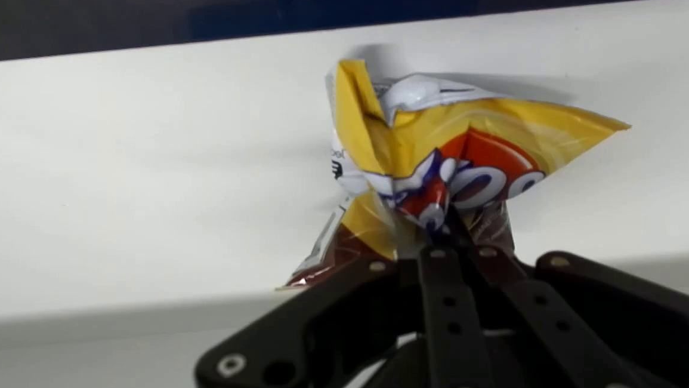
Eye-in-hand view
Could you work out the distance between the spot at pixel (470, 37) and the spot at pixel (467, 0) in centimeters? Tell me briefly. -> The spot at pixel (470, 37) and the spot at pixel (467, 0) are 1.4 centimetres apart.
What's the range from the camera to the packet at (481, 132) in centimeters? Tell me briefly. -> The packet at (481, 132) lies at roughly 14.6 centimetres from the camera.
